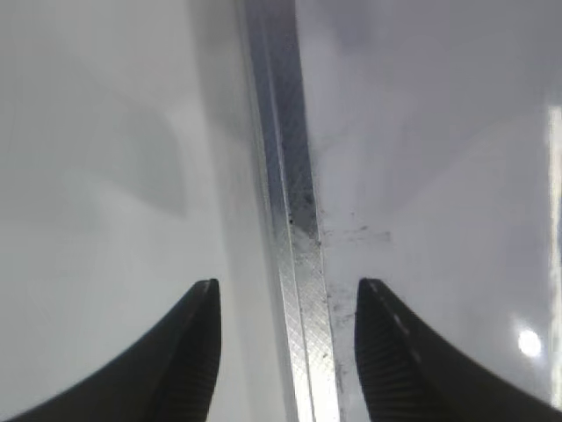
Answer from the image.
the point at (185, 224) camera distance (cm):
15.8
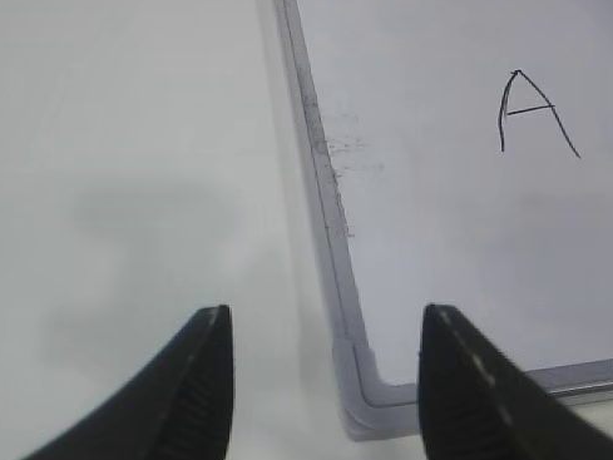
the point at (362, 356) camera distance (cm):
33.2
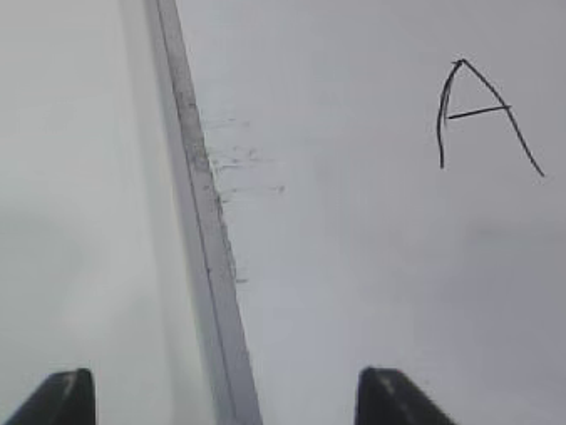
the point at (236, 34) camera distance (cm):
48.2
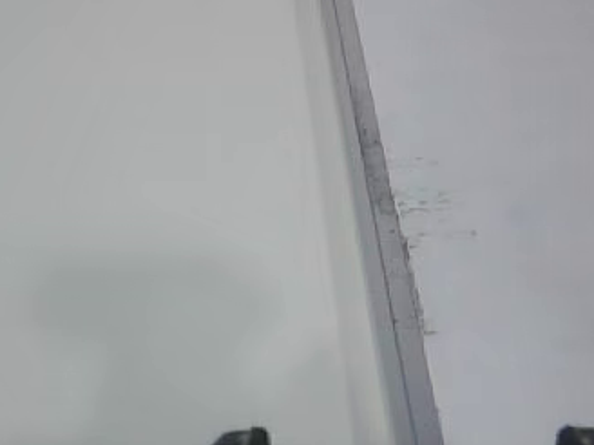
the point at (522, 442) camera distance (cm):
33.1
